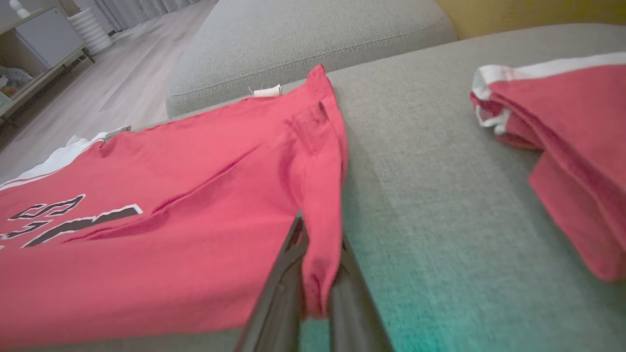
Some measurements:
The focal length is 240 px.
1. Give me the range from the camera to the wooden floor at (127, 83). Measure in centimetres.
156.0 cm
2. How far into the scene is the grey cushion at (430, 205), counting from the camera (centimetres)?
13.1 cm
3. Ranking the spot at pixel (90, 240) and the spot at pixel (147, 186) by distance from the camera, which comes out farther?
The spot at pixel (147, 186)
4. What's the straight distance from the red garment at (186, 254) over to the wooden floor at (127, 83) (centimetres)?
200.5 cm
